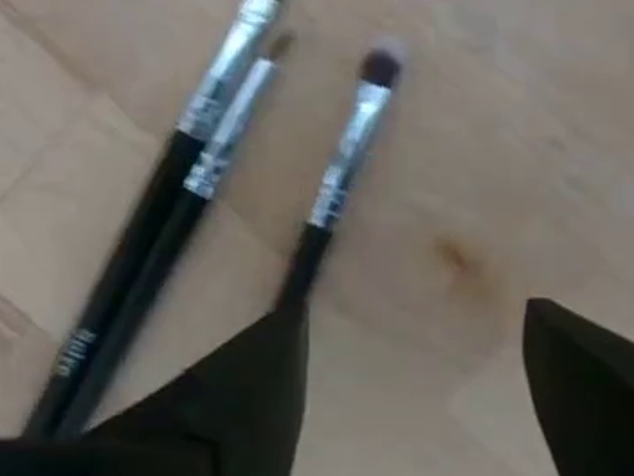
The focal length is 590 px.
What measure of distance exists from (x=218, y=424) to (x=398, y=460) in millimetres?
86

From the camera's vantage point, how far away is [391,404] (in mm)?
133

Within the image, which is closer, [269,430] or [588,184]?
[269,430]

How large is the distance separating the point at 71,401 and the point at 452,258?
0.289ft

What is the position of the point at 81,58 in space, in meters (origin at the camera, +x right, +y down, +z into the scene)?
(-0.046, -0.036, 0.117)

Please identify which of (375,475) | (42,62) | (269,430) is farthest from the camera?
(375,475)

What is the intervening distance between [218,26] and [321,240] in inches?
1.87

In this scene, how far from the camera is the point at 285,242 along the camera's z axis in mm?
125

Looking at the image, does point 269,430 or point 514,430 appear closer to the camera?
point 269,430

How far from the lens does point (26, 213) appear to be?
0.409ft

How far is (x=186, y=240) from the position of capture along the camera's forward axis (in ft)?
0.404

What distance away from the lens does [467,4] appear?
11.3 cm

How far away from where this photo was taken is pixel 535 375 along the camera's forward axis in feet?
0.316

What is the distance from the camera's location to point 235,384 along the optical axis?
0.072 meters

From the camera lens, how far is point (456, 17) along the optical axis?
114 mm

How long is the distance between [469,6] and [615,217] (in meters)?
0.055

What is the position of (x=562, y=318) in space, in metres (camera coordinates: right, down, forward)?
(0.040, 0.013, 0.091)

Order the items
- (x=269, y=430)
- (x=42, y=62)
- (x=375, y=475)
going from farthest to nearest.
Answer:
(x=375, y=475) → (x=42, y=62) → (x=269, y=430)

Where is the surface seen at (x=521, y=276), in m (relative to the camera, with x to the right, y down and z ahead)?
(0.045, 0.009, 0.126)

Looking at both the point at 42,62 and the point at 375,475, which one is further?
the point at 375,475

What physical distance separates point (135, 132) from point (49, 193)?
22 mm

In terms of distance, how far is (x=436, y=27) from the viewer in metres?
0.114
